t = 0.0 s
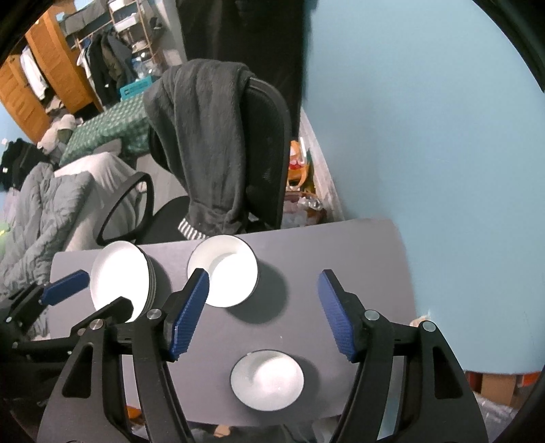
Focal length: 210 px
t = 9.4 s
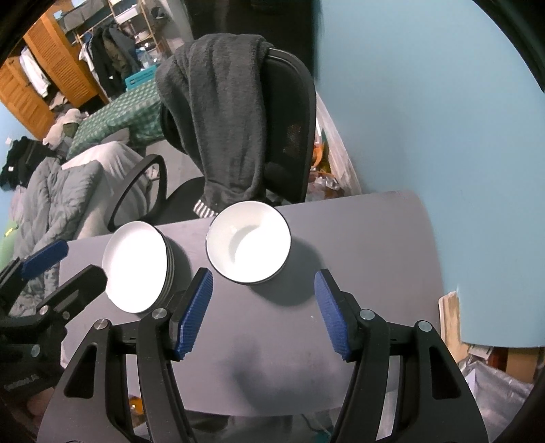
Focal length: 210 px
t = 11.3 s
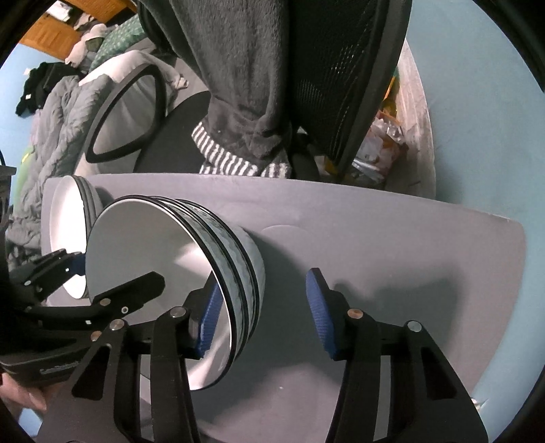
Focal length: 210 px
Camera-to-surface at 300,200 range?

156 mm.

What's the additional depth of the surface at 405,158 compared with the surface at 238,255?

397 mm.

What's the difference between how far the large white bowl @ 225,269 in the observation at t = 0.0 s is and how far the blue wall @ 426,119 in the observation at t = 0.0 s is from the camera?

132 mm.

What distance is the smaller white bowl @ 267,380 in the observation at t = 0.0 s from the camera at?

277 mm.

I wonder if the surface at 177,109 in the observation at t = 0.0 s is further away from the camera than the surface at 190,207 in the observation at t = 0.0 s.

No.

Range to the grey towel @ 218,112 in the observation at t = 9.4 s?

397 mm.

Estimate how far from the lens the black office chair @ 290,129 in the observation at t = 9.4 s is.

348 mm.

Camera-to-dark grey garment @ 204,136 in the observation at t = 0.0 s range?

417 mm.

